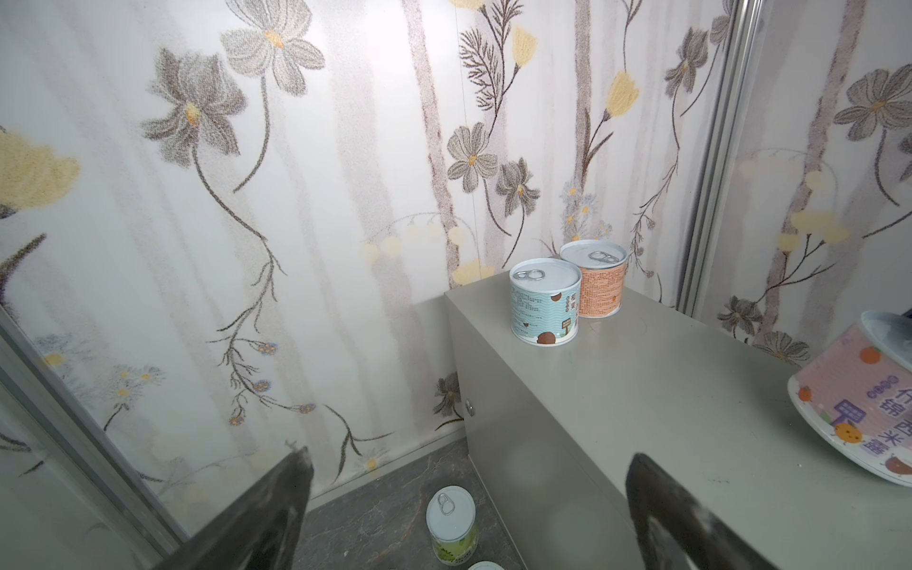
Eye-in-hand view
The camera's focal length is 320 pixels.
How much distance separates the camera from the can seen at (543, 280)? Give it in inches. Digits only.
13.1
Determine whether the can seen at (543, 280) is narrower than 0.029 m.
no
